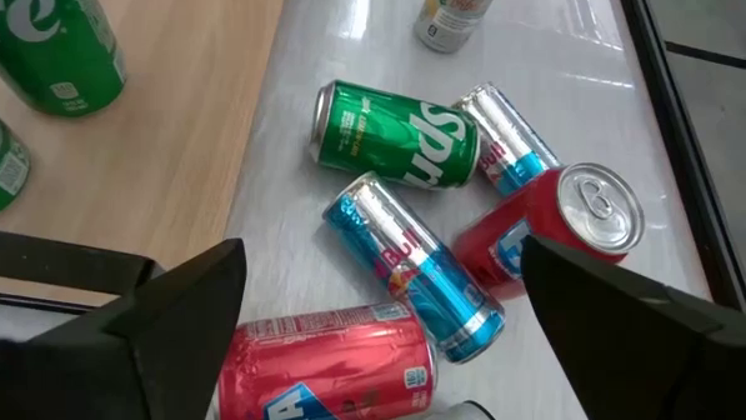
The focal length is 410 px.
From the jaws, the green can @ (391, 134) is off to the right as seen in the photo.
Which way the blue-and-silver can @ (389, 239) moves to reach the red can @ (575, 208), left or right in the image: right.
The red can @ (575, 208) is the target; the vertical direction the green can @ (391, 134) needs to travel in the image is down.
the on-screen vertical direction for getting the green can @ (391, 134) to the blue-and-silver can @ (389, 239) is down
